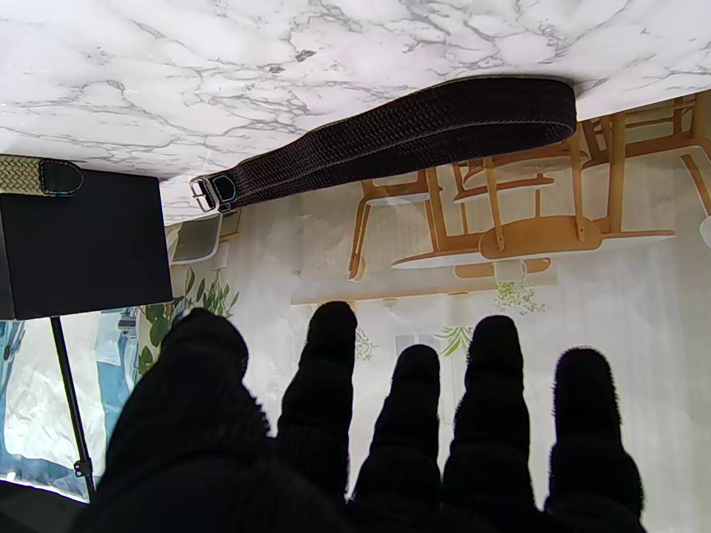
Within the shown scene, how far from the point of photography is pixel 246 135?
37.5cm

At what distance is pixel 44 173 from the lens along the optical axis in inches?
15.77

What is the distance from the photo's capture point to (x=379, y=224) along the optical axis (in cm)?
74.5

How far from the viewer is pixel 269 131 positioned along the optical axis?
371 millimetres

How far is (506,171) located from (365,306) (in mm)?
332

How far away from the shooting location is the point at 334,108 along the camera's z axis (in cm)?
33.2

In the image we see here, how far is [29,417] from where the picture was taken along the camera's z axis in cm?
176.8

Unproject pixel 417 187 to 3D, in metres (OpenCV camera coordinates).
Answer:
(0.111, -0.138, 0.714)

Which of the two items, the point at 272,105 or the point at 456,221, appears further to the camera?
the point at 456,221

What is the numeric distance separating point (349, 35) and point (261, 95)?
93 mm

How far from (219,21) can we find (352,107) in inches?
5.38

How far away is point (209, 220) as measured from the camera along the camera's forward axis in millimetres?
1005

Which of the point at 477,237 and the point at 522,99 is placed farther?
the point at 477,237

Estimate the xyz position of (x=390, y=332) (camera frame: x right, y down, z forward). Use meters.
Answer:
(0.064, 0.116, 0.706)

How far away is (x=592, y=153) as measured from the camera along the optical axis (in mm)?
587

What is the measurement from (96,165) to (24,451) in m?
1.97

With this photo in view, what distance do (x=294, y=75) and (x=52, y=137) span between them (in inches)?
8.61

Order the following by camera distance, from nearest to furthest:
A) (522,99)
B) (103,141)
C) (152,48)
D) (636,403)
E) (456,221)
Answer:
(152,48)
(522,99)
(103,141)
(636,403)
(456,221)

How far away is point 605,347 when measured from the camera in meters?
0.56

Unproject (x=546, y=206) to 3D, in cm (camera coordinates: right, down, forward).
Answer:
(30.1, -9.4, 61.5)

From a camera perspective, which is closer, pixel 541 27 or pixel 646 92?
pixel 541 27

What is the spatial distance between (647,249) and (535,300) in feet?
0.56

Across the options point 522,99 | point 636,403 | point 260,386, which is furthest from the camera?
point 260,386
